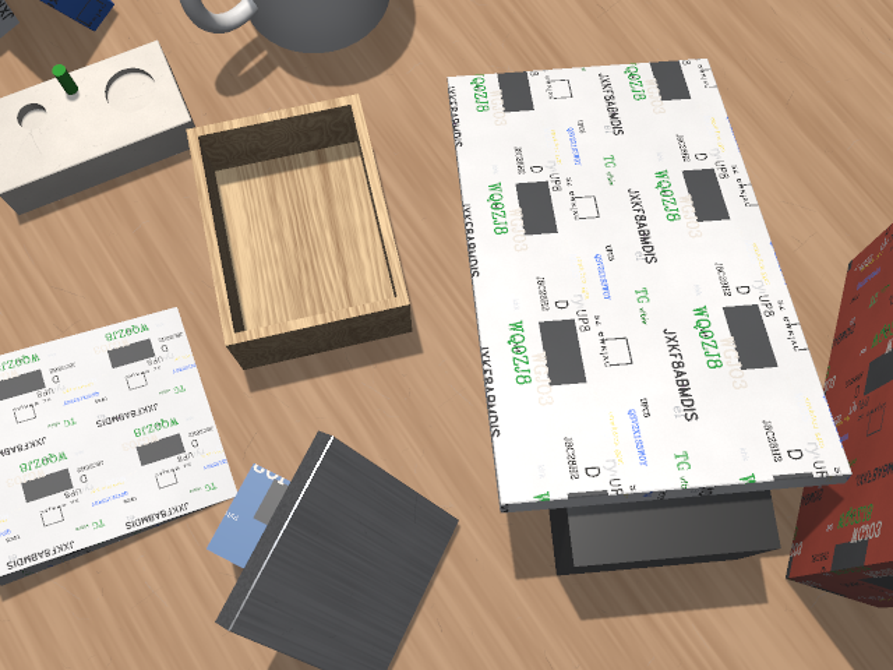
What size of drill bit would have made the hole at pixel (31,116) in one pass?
1.5 centimetres

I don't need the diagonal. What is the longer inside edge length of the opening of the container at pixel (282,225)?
10.4 centimetres

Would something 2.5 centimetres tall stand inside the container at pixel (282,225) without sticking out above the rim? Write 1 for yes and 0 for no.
1

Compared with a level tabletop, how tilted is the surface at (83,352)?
11°

